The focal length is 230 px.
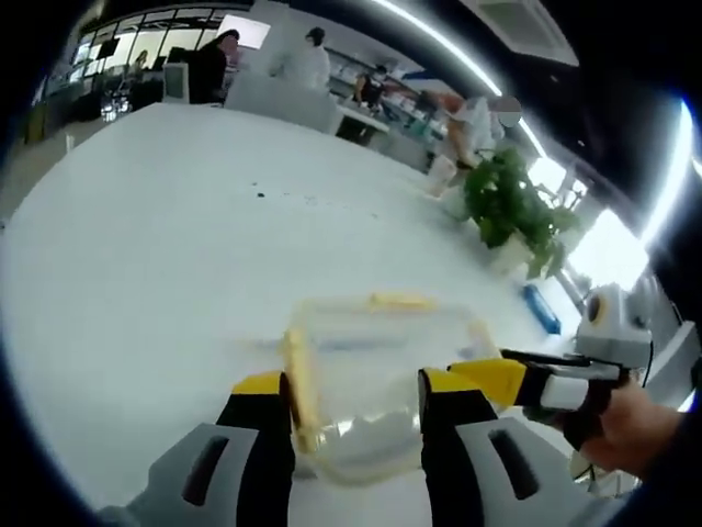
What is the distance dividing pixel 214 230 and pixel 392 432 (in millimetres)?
263

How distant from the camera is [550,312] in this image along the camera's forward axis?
0.495 m

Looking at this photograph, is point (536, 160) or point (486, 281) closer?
point (486, 281)

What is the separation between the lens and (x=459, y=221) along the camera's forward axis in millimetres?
691

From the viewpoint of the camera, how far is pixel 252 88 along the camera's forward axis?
615mm

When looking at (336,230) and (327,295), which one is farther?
(336,230)

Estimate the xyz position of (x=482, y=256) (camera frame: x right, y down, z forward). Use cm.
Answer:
(34.4, -2.0, 57.9)

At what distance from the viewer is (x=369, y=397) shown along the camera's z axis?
0.155 metres

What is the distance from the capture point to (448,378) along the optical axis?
0.296 feet

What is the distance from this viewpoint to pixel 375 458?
0.123 meters

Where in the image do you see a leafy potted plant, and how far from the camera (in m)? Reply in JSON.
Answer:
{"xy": [511, 203], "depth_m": 0.447}

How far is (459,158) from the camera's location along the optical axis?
3.898ft

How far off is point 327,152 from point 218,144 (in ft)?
1.051

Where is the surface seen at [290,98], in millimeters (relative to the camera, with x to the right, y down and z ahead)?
(-258, -630, 698)

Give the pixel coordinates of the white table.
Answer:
(143, 275)

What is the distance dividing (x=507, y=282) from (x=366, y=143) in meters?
3.375

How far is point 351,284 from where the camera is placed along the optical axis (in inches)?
10.44

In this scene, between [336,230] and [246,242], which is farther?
[336,230]

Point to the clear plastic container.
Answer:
(378, 368)

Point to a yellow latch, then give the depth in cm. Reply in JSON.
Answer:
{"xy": [296, 379], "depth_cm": 9.6}

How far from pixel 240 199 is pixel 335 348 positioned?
0.238 meters
